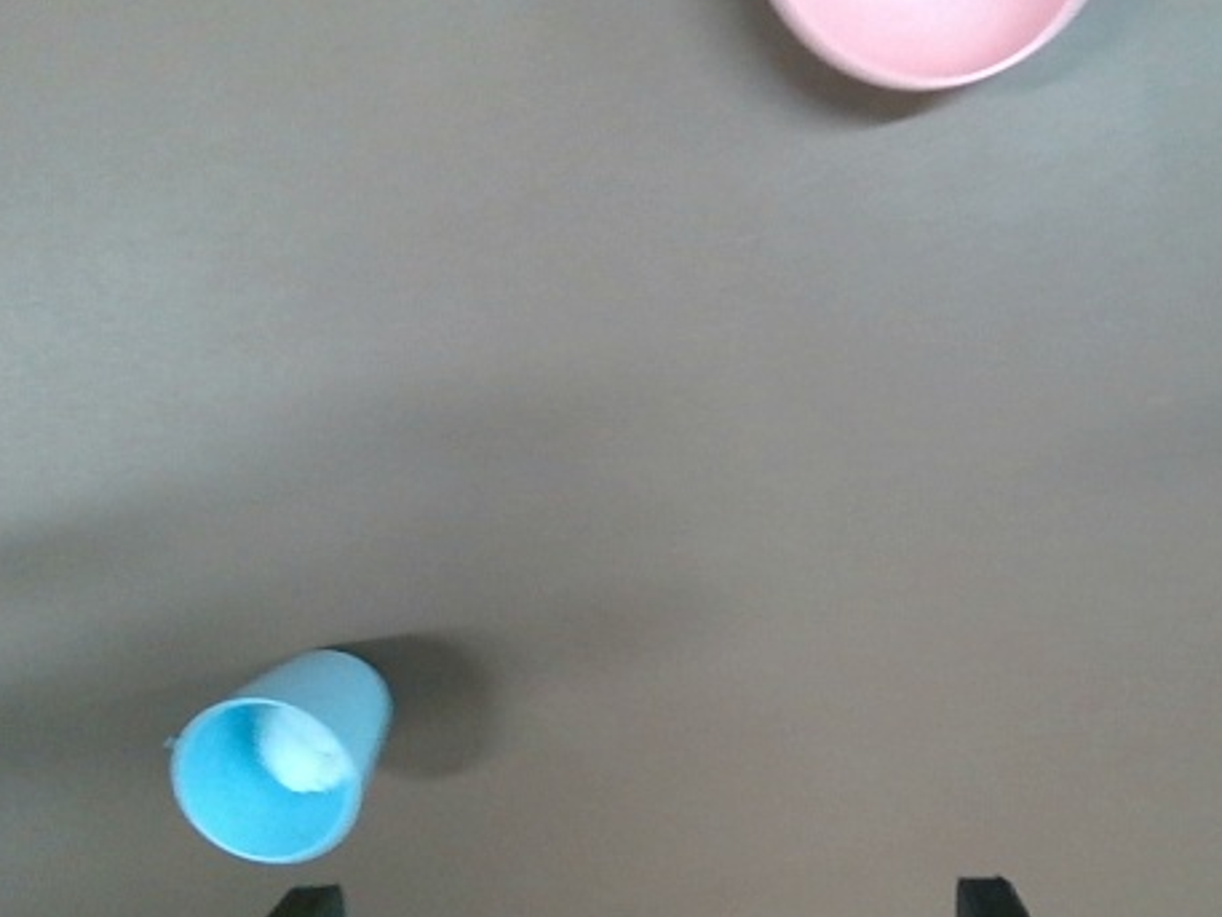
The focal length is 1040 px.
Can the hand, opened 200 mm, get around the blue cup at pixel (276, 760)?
Yes
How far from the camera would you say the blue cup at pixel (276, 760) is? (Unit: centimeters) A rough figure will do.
Roughly 47 cm from the viewpoint.
